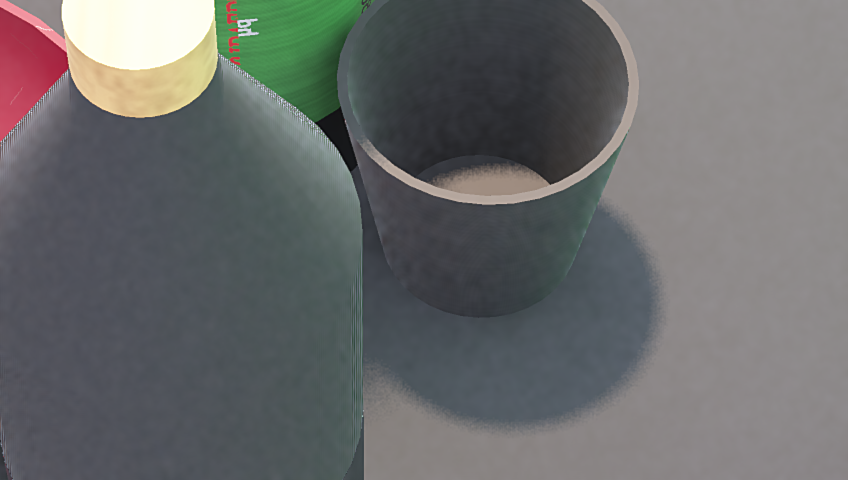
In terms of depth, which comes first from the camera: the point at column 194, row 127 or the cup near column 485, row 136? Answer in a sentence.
Looking at the point at column 194, row 127 and the cup near column 485, row 136, the camera sits closer to the point at column 194, row 127.
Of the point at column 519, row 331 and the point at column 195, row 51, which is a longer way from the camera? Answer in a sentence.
In this photo, of the point at column 519, row 331 and the point at column 195, row 51, the more distant one is the point at column 519, row 331.
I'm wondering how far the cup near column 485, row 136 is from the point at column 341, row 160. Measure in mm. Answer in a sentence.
The point at column 341, row 160 and the cup near column 485, row 136 are 280 mm apart.
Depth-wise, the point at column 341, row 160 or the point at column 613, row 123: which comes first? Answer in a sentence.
Measured from the camera, the closer of the point at column 341, row 160 and the point at column 613, row 123 is the point at column 341, row 160.
